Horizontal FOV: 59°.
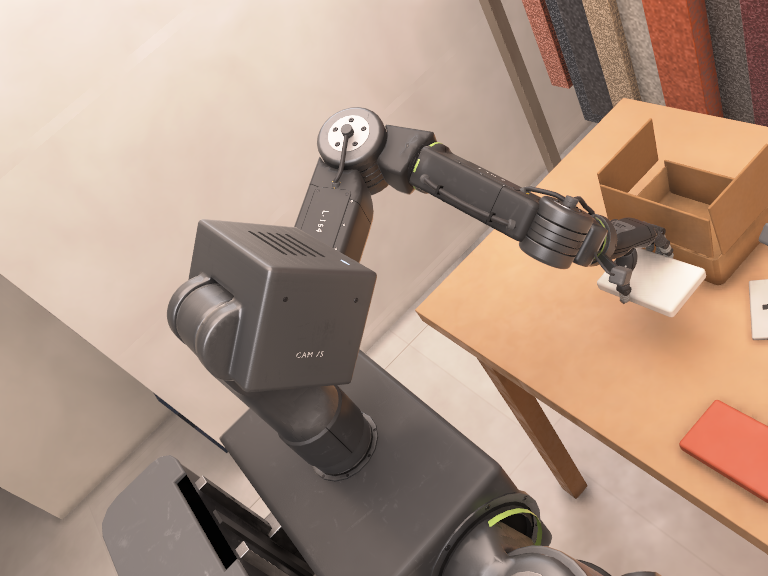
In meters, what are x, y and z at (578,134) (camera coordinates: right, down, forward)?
(0.727, -0.573, 2.551)

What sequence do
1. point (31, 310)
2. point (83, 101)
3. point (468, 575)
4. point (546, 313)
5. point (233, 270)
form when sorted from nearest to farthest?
point (233, 270)
point (468, 575)
point (546, 313)
point (83, 101)
point (31, 310)

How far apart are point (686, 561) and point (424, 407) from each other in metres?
1.197

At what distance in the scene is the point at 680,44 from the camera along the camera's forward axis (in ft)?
4.263

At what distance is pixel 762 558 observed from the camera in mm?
1433

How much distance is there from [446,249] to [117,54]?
4.053 feet

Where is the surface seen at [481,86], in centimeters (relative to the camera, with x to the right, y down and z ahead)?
(31.4, -65.0, 220.1)

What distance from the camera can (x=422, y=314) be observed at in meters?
1.226

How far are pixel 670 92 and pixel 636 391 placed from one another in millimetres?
763

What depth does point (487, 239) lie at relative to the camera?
1.271 meters

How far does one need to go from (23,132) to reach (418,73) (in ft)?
3.572

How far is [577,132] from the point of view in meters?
2.543

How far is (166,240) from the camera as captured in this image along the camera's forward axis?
179.4 centimetres

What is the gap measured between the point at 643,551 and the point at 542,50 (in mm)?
1206

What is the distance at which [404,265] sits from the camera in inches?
90.67

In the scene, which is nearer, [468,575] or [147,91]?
[468,575]

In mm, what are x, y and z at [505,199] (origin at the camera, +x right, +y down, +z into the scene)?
(143, -104, 804)

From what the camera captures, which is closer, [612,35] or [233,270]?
[233,270]

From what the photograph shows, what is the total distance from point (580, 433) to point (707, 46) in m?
0.985

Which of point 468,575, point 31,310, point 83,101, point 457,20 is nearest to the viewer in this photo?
point 468,575

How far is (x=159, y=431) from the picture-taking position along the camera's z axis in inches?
102.17

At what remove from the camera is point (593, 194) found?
1.219 metres
